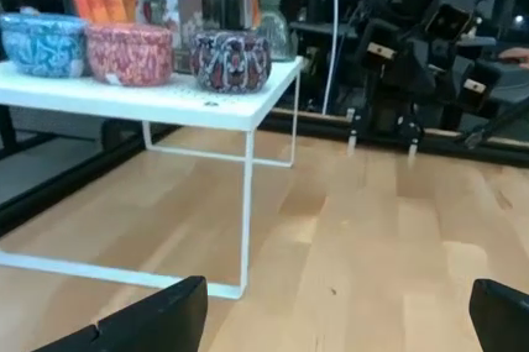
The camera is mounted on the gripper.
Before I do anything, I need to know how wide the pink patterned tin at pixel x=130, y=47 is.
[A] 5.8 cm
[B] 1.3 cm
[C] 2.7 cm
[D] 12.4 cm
A
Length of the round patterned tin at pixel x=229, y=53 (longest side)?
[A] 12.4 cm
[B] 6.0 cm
B
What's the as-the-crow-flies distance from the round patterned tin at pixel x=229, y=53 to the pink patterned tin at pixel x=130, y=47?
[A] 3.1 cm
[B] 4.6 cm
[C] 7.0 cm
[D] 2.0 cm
C
